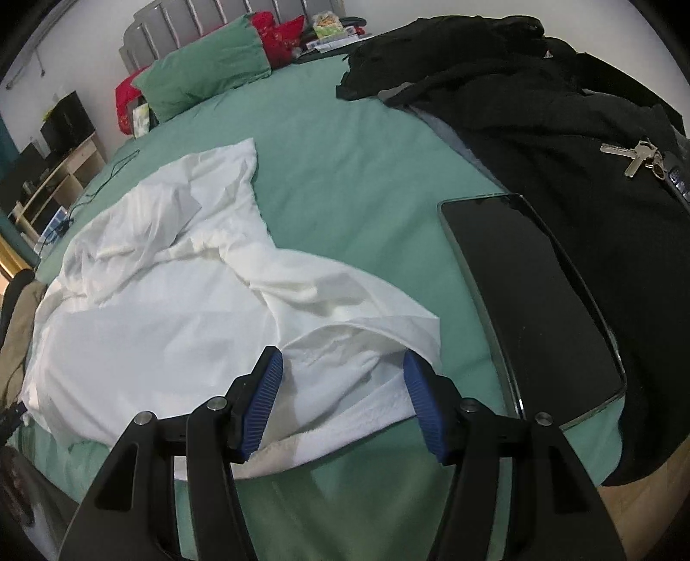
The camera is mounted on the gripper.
depth to the spot at pixel (226, 335): 14.9 cm
the dark tablet seen at (531, 311) z distance from camera: 11.5 cm
measured depth of the spot at pixel (219, 241): 19.0 cm
the spot at pixel (326, 142) z-depth: 26.1 cm
estimated depth of the spot at pixel (352, 283): 14.1 cm
